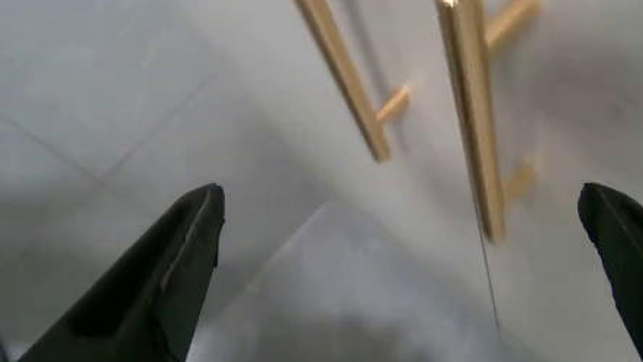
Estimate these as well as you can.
d(point (147, 131), point (256, 297)) (inches): 17.1
proximity winner point (285, 175) vs point (47, 102): point (47, 102)
est. distance point (158, 9) to point (47, 102) (inches): 5.9
distance from camera to point (147, 131) (inches): 23.8
farther item, point (514, 354) vs point (158, 9): point (514, 354)
point (177, 79) depth estimate (inches): 23.1
